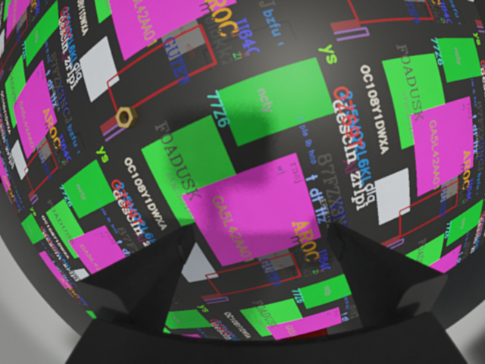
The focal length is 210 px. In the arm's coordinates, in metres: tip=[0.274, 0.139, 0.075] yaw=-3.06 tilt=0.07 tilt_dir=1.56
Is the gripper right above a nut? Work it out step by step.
Nut: pixel (122, 118)
Going straight down, the gripper lands at: (260, 222)
Error right in the image ~ -0.091 m
Error up in the image ~ 0.079 m
Image right, in the arm's axes = (cos(yaw), sin(yaw)) = (cos(-3.06), sin(-3.06)) = (-0.997, -0.082)
Image up, in the arm's axes = (-sin(yaw), cos(yaw)) = (0.082, -0.997)
Move = error right * image right + error up * image up = -0.091 * (-0.997, -0.082) + 0.079 * (0.082, -0.997) = (0.097, -0.071) m
New position = tip + move = (0.274, 0.139) + (0.097, -0.071) = (0.371, 0.068) m
Distance to move = sqrt(0.097**2 + (-0.071)**2) = 0.120 m
Lined up (within 0.02 m)? 0.120 >= 0.02, so no
